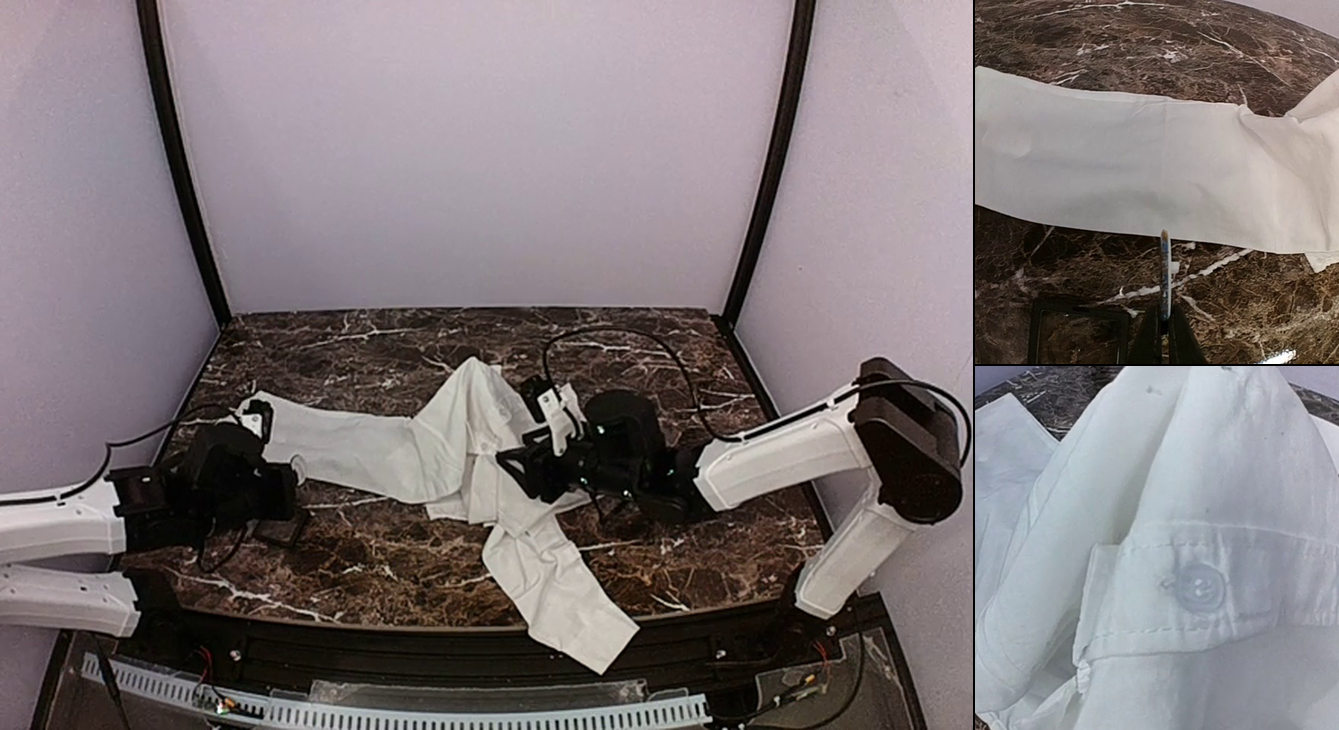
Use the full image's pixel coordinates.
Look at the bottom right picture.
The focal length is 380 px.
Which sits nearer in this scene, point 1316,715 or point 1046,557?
point 1046,557

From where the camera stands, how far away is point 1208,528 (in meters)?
0.09

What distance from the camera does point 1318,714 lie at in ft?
0.49

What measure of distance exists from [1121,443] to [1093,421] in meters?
0.01

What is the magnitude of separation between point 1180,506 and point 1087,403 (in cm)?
44.3

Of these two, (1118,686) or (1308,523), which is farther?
(1308,523)

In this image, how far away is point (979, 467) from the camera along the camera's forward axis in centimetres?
38.4

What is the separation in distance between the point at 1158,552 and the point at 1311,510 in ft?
0.21

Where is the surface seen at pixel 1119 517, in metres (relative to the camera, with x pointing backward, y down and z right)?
(-0.122, -0.010, -0.012)

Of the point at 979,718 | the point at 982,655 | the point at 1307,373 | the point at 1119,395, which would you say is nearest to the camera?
the point at 1119,395

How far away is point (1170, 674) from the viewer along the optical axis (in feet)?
0.27

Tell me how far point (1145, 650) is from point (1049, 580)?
0.190ft

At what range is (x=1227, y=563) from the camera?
9.1cm

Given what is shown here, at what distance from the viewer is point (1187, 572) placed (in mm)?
85

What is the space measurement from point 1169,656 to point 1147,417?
0.237 ft

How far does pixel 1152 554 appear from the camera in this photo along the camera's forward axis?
0.09 metres

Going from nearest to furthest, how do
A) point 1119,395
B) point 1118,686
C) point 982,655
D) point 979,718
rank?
point 1118,686, point 1119,395, point 982,655, point 979,718

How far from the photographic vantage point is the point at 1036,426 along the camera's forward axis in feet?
1.38

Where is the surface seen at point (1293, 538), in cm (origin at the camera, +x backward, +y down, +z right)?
(-11.3, -0.3, 4.2)

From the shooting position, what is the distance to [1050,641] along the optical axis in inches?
5.40

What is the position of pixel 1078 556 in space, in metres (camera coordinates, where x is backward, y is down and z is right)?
(-0.125, 0.003, -0.026)

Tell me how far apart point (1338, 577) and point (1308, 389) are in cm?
44.8
